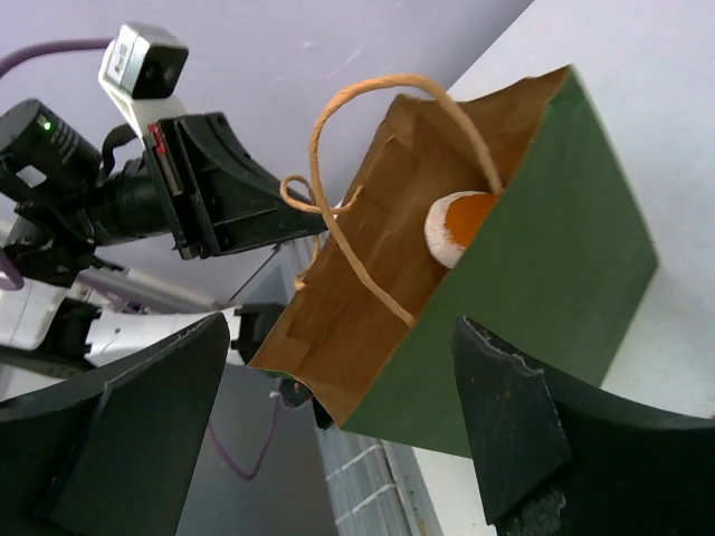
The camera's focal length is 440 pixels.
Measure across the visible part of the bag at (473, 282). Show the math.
True span: about 20.2 cm
Edge pixels: (388, 439), (580, 87)
Span in pixels = sqrt((580 - 388)^2 + (439 - 87)^2) = 401 px
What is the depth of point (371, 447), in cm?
54.2
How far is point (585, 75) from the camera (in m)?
0.519
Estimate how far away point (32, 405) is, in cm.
7.2
